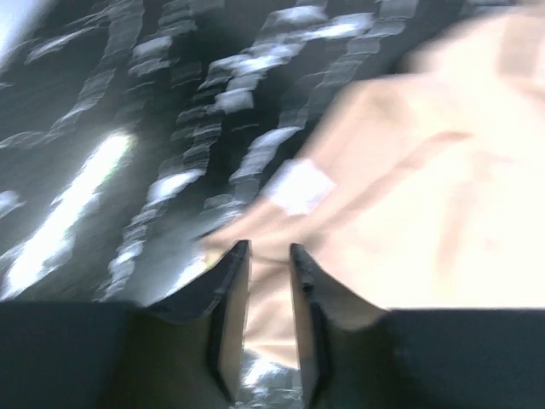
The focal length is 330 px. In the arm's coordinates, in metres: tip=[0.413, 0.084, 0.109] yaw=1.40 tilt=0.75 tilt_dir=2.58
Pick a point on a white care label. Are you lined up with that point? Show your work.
White care label: pixel (298, 187)
Where the gripper would land, going straight down: (227, 212)
Gap right in the image ≈ 0.053 m
Gap up in the image ≈ 0.017 m
Image right, in the arm's axes = (cos(yaw), sin(yaw)) = (cos(1.40), sin(1.40)) = (0.170, 0.985)
Image up, in the arm's axes = (-sin(yaw), cos(yaw)) = (-0.985, 0.170)
Move = gap right × image right + gap up × image up = 0.053 × (0.170, 0.985) + 0.017 × (-0.985, 0.170) = (-0.008, 0.055) m
Target = tip + move = (0.413, 0.084) + (-0.008, 0.055) = (0.405, 0.139) m
Length of the move = √((-0.008)² + 0.055²) = 0.056 m
Lined up (within 0.02 m)? 0.056 ≥ 0.02, so no
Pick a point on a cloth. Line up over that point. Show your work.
Cloth: pixel (427, 216)
Where the gripper would land, going straight down: (227, 212)
Gap right in the image ≈ 0.174 m
Gap up in the image ≈ -0.012 m
Image right, in the arm's axes = (cos(yaw), sin(yaw)) = (cos(1.40), sin(1.40)) = (0.170, 0.985)
Image up, in the arm's axes = (-sin(yaw), cos(yaw)) = (-0.985, 0.170)
Move = gap right × image right + gap up × image up = 0.174 × (0.170, 0.985) + (-0.012) × (-0.985, 0.170) = (0.041, 0.169) m
Target = tip + move = (0.413, 0.084) + (0.041, 0.169) = (0.454, 0.253) m
Length of the move = √(0.041² + 0.169²) = 0.174 m
Lined up to begin with (within 0.02 m)? 0.174 ≥ 0.02, so no
